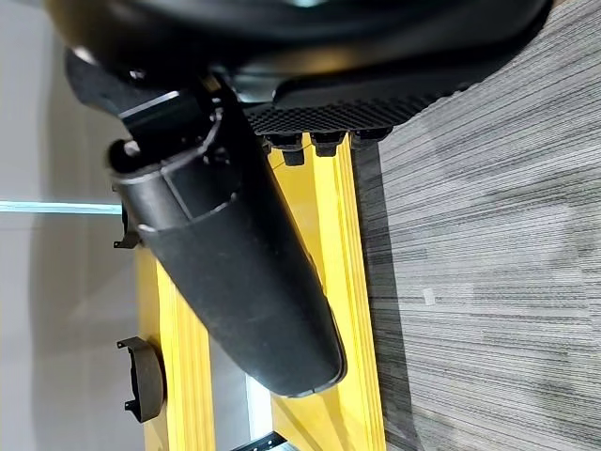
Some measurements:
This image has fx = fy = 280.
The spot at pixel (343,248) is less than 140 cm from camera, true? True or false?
True.

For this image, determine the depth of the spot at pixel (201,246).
6.4 cm.

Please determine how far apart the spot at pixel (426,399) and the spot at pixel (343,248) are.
46.4 cm.

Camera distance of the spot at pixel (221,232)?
6.3 cm.

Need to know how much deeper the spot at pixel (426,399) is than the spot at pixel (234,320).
66.2 cm.

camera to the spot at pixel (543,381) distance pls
55.0 cm.

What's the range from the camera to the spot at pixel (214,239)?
6.3 cm.

